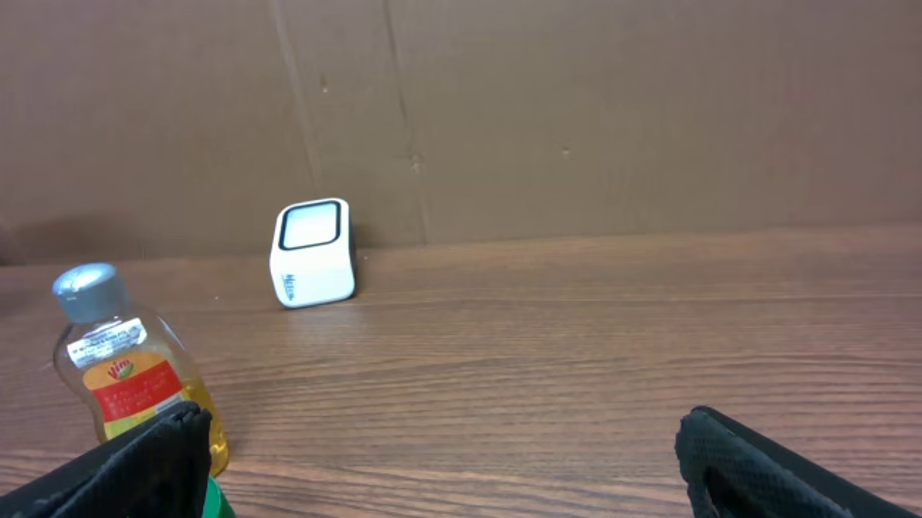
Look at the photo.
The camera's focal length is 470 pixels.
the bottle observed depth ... 27.4 centimetres
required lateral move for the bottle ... Left
